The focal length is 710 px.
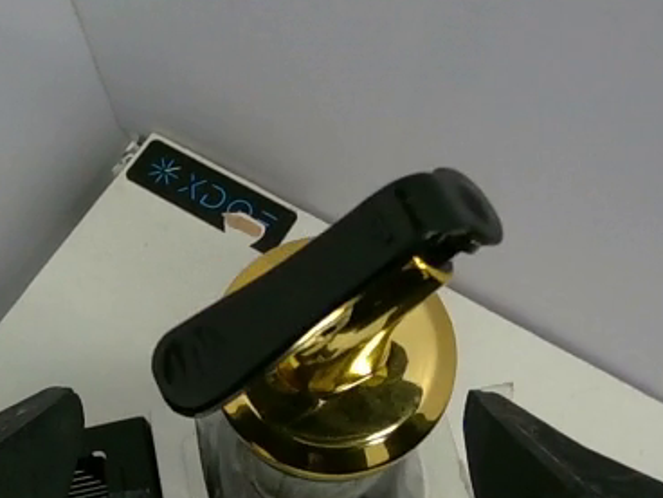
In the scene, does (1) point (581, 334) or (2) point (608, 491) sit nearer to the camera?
(2) point (608, 491)

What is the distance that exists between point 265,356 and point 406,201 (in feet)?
0.07

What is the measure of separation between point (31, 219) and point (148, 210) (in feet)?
0.24

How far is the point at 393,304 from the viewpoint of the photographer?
0.255 feet

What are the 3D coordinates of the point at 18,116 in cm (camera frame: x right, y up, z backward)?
(-17.2, 7.3, -39.0)

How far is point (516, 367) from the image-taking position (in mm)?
408

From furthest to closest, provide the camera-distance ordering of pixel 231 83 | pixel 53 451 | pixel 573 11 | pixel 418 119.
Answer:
pixel 231 83
pixel 418 119
pixel 573 11
pixel 53 451

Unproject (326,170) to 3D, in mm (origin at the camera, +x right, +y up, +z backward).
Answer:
(-3, 44, -408)

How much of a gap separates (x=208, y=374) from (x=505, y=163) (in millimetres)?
275

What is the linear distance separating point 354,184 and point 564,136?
0.449 feet

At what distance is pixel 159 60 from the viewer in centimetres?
40.3

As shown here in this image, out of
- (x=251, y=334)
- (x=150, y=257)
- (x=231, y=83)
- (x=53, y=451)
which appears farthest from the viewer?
(x=150, y=257)

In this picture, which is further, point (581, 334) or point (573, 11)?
point (581, 334)

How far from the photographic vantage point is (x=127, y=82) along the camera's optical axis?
1.434 feet

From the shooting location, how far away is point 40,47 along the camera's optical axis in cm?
38.4

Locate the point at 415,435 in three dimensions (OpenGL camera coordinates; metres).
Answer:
(0.012, -0.026, -0.096)

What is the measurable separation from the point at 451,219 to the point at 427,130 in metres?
0.28

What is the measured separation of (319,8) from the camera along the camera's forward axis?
31.0cm

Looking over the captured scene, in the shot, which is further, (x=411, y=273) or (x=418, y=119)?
(x=418, y=119)

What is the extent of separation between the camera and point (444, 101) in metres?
0.32

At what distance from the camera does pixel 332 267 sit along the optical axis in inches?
2.78

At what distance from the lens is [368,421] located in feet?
0.31
